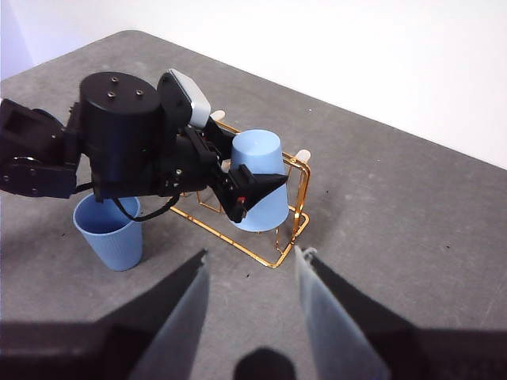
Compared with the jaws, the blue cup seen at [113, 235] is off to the left.
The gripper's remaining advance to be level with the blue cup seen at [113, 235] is 30 centimeters.
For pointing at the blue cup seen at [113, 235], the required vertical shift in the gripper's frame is down.
